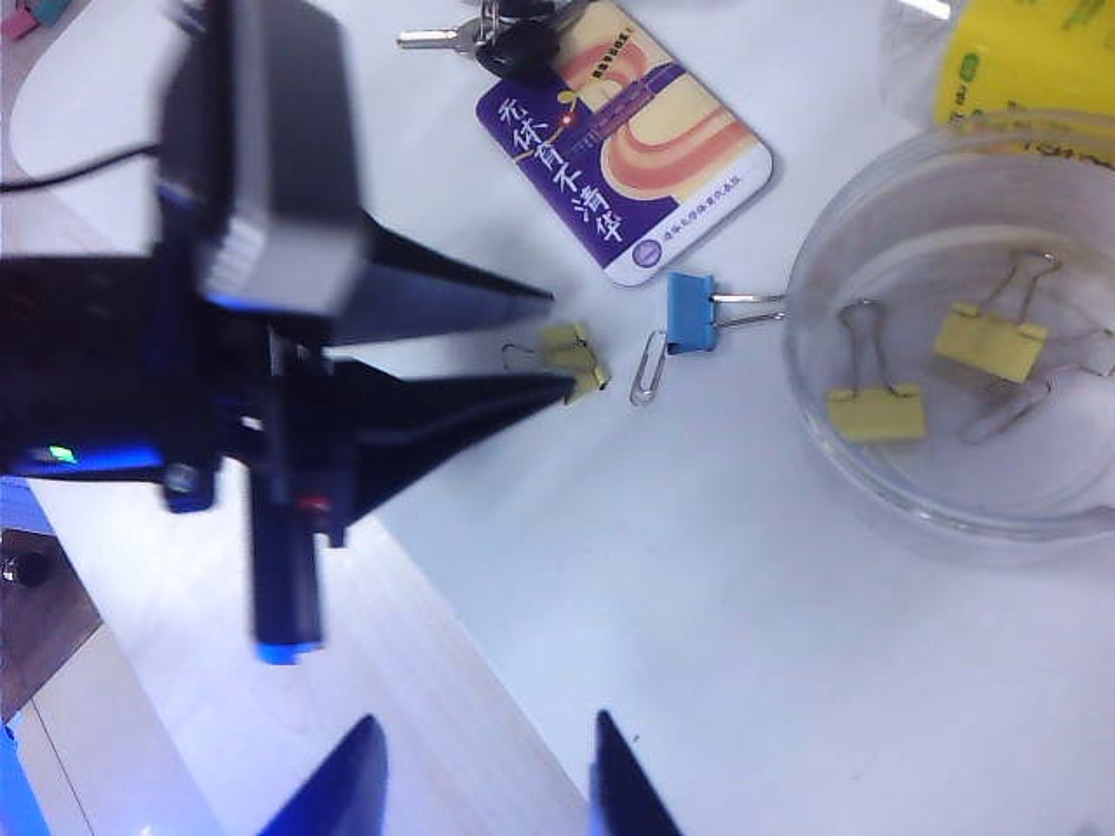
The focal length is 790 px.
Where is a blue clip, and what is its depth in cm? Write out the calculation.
Pixel: (690, 331)
Edge pixels: (669, 314), (715, 314)
Size in the image = 715 - 669 = 46 px
Actual size: about 1.5 cm
Depth = focal length * actual size / size in the image = 790 * 1.5 / 46 = 25.8 cm
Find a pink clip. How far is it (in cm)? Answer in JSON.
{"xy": [13, 26], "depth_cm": 52.6}
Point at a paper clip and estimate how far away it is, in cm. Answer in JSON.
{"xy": [884, 413], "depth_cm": 22.7}
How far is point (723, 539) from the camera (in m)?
0.244
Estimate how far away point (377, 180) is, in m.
0.333
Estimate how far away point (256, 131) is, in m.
0.130
